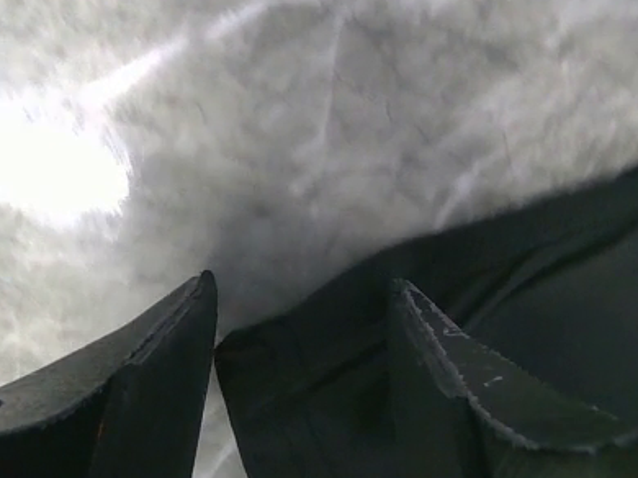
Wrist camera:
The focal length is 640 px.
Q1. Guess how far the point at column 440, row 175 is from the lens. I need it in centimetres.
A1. 14.8

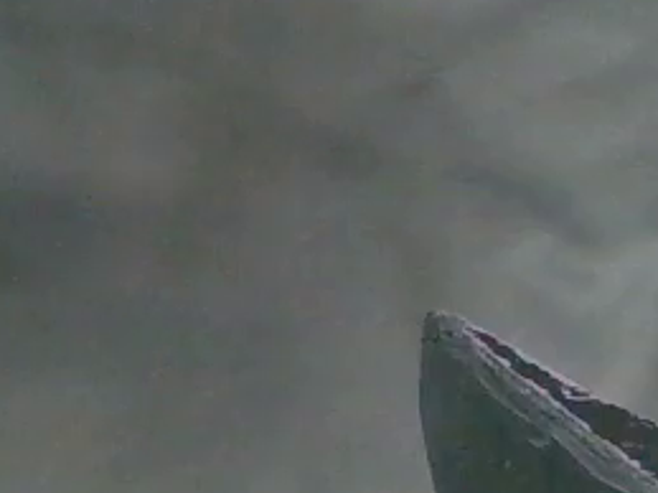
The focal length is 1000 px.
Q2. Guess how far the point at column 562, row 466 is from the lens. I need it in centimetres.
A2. 9.9

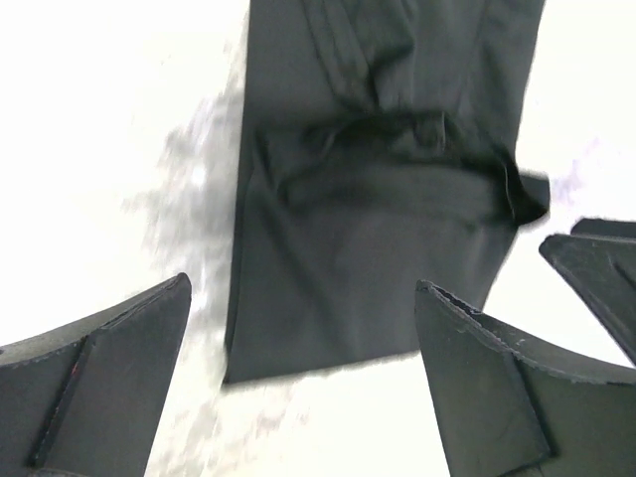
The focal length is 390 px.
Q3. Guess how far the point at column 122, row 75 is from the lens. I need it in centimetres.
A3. 18.3

